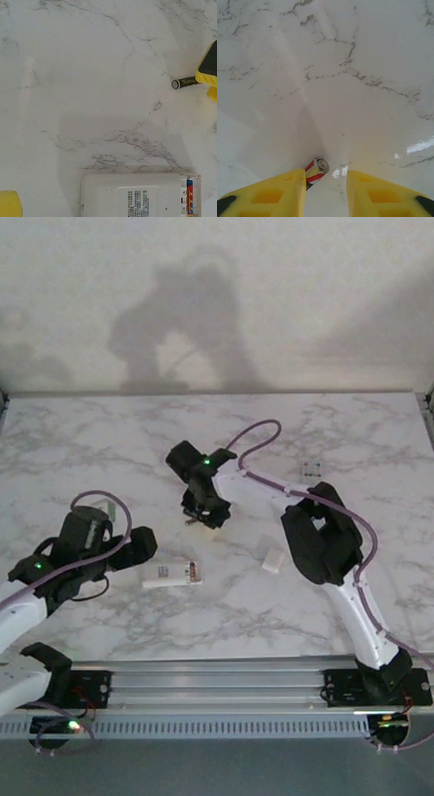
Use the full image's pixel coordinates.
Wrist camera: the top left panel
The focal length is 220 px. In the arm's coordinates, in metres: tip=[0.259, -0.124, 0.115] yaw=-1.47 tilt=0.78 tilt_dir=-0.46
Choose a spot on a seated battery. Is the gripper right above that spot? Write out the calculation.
Seated battery: at (191, 200)
Spot straight below the gripper: (72, 183)
Gap right in the picture ~ 0.117 m
Gap up in the picture ~ -0.019 m
Picture right, in the arm's axes = (cos(yaw), sin(yaw)) = (cos(-1.47), sin(-1.47)) = (0.101, -0.995)
Picture up, in the arm's axes = (-sin(yaw), cos(yaw)) = (0.995, 0.101)
Move = gap right * picture right + gap up * picture up = 0.117 * (0.101, -0.995) + (-0.019) * (0.995, 0.101) = (-0.007, -0.118) m
New position = tip + move = (0.259, -0.124) + (-0.007, -0.118) = (0.252, -0.242) m
Distance to move = sqrt((-0.007)**2 + (-0.118)**2) = 0.118 m
Lined up (within 0.02 m)? 0.118 >= 0.02, so no
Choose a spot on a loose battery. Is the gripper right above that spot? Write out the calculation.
Loose battery: at (183, 83)
Spot straight below the gripper: (72, 183)
Gap right in the picture ~ 0.115 m
Gap up in the picture ~ 0.105 m
Picture right, in the arm's axes = (cos(yaw), sin(yaw)) = (cos(-1.47), sin(-1.47)) = (0.101, -0.995)
Picture up, in the arm's axes = (-sin(yaw), cos(yaw)) = (0.995, 0.101)
Move = gap right * picture right + gap up * picture up = 0.115 * (0.101, -0.995) + 0.105 * (0.995, 0.101) = (0.116, -0.104) m
New position = tip + move = (0.259, -0.124) + (0.116, -0.104) = (0.375, -0.228) m
Distance to move = sqrt(0.116**2 + (-0.104)**2) = 0.156 m
Lined up (within 0.02 m)? 0.156 >= 0.02, so no
